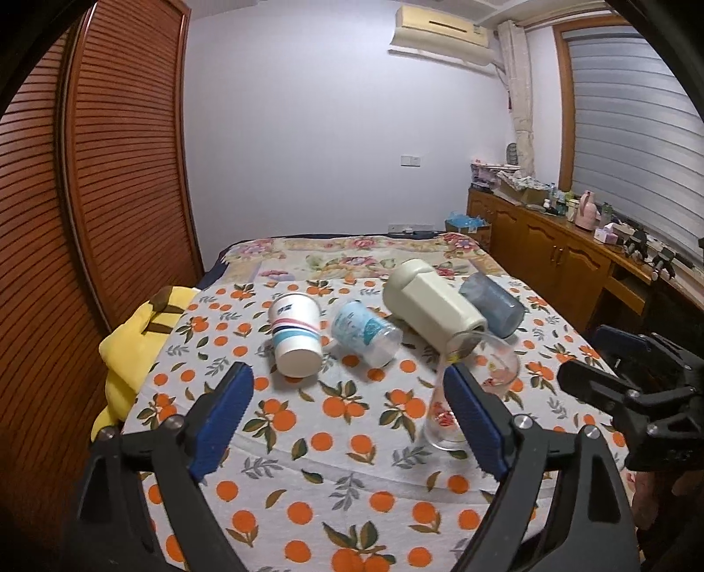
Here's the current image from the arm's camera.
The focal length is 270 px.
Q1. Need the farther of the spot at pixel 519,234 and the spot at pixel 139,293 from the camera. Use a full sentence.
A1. Of the spot at pixel 519,234 and the spot at pixel 139,293, the more distant from the viewpoint is the spot at pixel 519,234.

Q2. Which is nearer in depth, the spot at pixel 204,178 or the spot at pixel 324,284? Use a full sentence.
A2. Looking at the spot at pixel 204,178 and the spot at pixel 324,284, what sits nearer the lens is the spot at pixel 324,284.

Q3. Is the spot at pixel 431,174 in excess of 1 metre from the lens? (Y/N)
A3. Y.

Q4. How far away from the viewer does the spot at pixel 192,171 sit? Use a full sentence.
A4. Along the camera's viewing axis, the spot at pixel 192,171 is 1.80 metres out.

